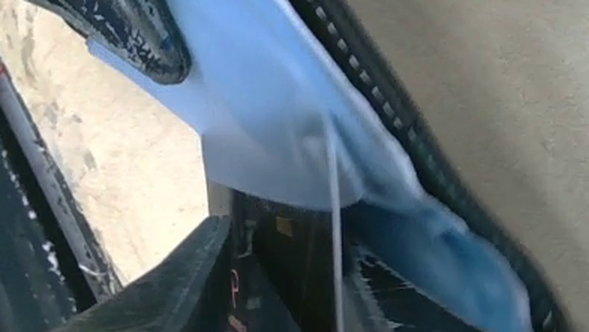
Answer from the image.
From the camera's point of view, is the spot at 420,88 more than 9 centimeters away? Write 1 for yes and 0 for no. 1
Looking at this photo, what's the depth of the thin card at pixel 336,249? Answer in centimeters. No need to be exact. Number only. 12
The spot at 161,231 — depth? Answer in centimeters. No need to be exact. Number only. 22
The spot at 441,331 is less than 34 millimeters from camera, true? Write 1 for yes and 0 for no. 0
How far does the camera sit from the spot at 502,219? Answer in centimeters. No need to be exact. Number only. 15
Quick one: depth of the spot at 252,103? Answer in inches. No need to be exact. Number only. 5
